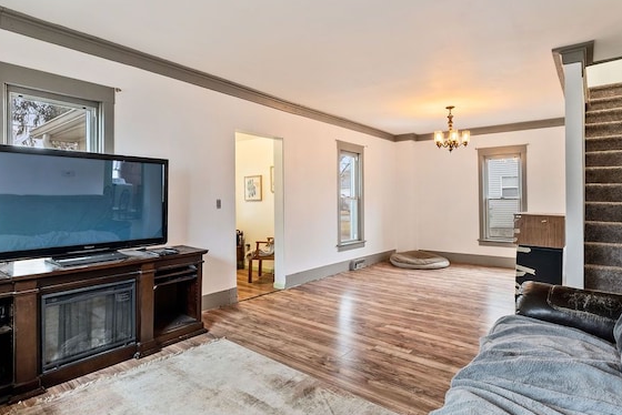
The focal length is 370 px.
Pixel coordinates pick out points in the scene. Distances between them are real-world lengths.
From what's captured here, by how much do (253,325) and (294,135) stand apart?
2.64 meters

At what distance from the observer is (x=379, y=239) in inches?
271

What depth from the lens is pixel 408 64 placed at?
3.54m

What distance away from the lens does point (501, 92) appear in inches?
174

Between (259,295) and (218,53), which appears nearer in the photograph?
(218,53)

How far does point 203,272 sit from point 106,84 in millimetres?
1968

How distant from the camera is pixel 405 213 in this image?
288 inches

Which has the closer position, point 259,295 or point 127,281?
point 127,281

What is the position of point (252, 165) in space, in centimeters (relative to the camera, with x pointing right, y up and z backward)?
(-103, 74, -662)

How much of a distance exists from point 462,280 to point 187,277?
393 cm

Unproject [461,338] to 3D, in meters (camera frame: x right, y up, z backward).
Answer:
(1.29, -1.12, -3.06)

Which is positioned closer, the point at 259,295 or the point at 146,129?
the point at 146,129

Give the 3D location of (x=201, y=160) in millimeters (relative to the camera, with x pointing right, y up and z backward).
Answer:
(-1131, 490, -3871)

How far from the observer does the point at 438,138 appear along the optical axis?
509 cm

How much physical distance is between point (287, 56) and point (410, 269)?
166 inches

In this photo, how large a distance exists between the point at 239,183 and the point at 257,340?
13.6ft

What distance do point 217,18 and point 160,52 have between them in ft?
3.01

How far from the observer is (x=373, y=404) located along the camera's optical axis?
210 centimetres

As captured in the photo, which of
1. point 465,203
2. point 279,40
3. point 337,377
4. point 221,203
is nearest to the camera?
point 337,377

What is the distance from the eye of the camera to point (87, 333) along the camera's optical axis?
104 inches

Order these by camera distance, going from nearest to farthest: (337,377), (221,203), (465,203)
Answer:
(337,377)
(221,203)
(465,203)

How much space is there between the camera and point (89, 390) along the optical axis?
2.36 meters

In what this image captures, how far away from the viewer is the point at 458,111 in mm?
5384
